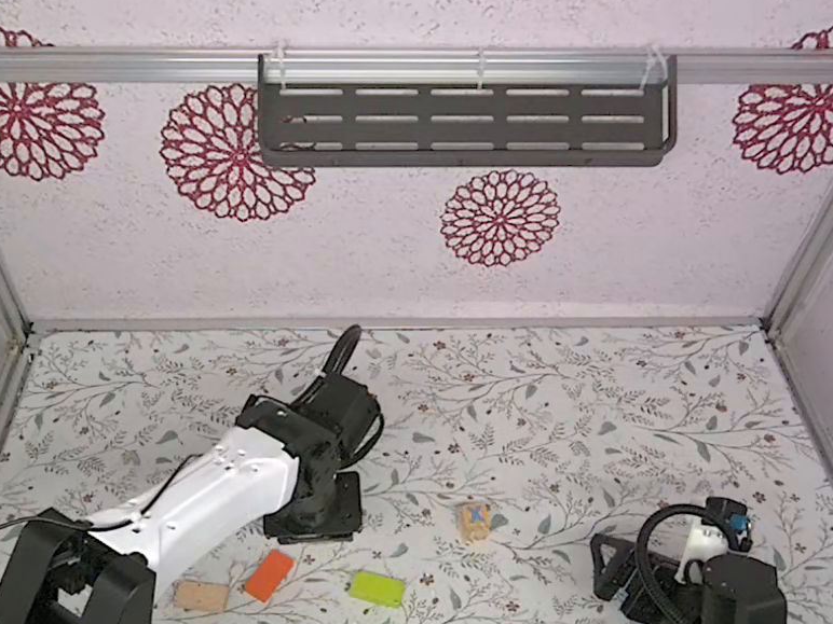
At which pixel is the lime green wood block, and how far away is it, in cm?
(374, 587), 96.1 cm
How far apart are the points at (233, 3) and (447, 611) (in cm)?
74.1
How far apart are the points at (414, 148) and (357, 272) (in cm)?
29.5
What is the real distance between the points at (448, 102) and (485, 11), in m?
0.11
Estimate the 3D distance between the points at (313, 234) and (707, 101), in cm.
54.4
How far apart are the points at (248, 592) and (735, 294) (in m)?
0.87
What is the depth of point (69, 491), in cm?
105.1
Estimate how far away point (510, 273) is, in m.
1.24
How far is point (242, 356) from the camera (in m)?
1.20
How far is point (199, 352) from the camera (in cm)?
121.2
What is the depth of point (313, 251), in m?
1.18
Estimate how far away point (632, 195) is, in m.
1.12
